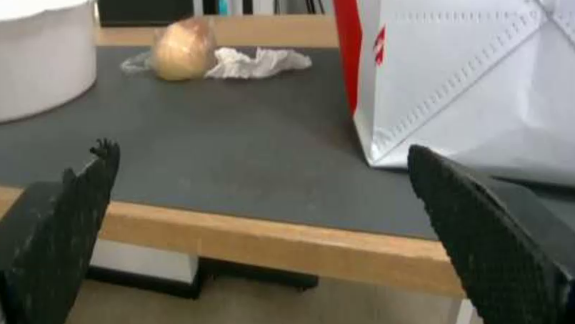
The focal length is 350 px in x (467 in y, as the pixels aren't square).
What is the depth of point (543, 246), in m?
0.07
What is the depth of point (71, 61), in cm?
44.3
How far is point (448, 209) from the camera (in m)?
0.10
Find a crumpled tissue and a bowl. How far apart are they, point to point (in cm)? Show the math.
Crumpled tissue: at (257, 63), depth ≈ 47.7 cm
Bowl: at (0, 54), depth ≈ 38.0 cm
Gap in the image plane ≈ 28.9 cm
Depth gap = 47.7 - 38.0 = 9.7 cm
Total distance = sqrt(gap in the image plane^2 + depth gap^2) = sqrt(28.9^2 + 9.7^2) = 30.5 cm
